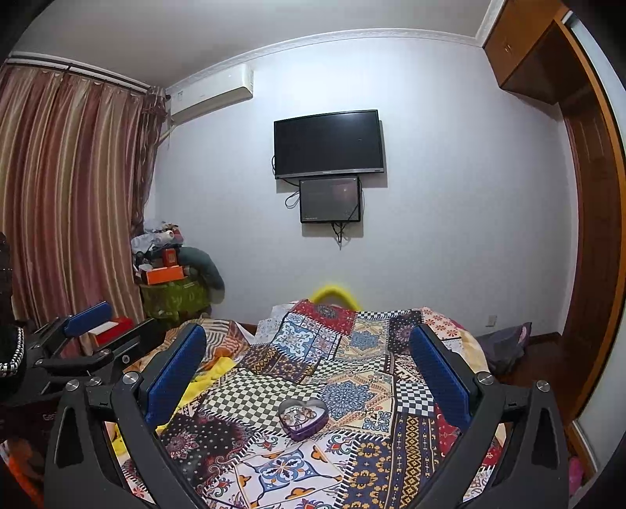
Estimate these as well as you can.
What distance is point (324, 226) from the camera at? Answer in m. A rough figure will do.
1.6
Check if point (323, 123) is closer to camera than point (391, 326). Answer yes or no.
No
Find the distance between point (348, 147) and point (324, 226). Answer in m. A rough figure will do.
0.6
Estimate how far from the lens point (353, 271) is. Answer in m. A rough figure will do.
1.6
